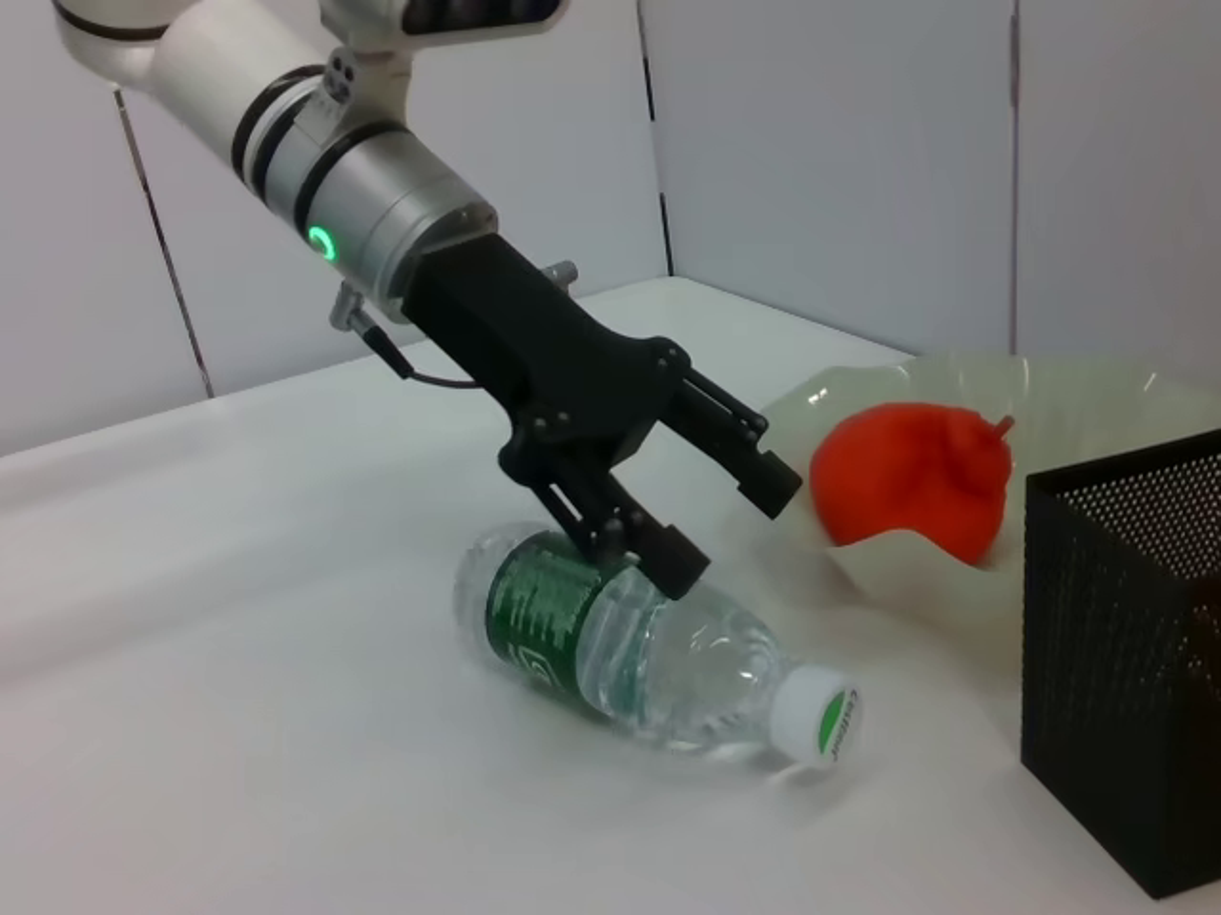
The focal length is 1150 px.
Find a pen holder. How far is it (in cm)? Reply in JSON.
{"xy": [1120, 662], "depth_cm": 33.4}
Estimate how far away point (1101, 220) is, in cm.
60.9
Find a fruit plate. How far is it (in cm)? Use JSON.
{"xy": [1078, 410], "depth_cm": 58.2}
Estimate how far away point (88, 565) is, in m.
0.652
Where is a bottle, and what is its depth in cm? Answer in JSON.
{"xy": [693, 675], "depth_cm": 40.8}
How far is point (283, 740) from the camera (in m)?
0.479
